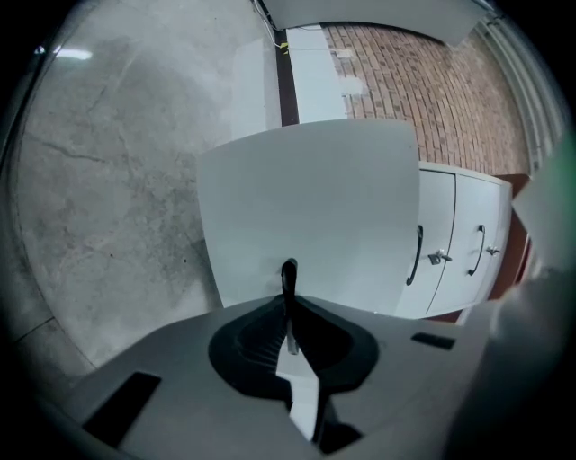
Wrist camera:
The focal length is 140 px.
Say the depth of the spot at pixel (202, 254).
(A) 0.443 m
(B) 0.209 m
(B) 0.209 m
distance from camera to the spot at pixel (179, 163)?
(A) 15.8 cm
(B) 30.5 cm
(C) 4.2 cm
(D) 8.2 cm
(A) 15.8 cm
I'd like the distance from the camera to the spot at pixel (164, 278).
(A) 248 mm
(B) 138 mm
(B) 138 mm
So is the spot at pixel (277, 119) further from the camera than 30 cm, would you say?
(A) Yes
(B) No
(A) Yes
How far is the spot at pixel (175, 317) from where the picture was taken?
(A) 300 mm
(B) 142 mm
(B) 142 mm
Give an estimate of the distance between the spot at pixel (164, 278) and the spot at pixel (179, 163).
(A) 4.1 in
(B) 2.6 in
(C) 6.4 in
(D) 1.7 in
(C) 6.4 in
